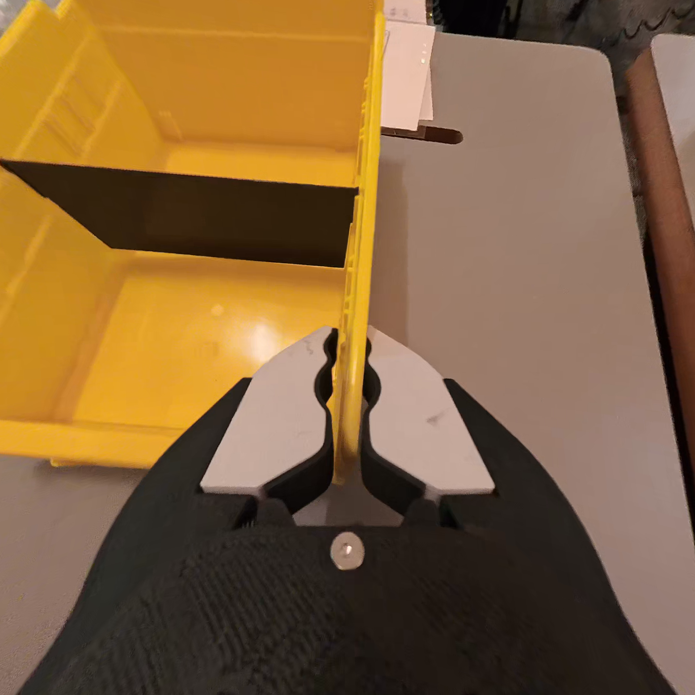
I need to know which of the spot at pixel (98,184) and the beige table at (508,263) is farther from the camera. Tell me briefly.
The beige table at (508,263) is further away.

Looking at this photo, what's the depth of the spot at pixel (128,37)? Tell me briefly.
The depth is 0.207 meters.

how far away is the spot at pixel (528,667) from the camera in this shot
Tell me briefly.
The camera is 0.039 meters from the spot at pixel (528,667).

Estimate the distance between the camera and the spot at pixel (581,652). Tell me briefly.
It's roughly 0.040 meters from the lens.

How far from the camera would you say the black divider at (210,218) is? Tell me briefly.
0.186 meters from the camera.

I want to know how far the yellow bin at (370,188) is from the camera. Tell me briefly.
0.130 meters.

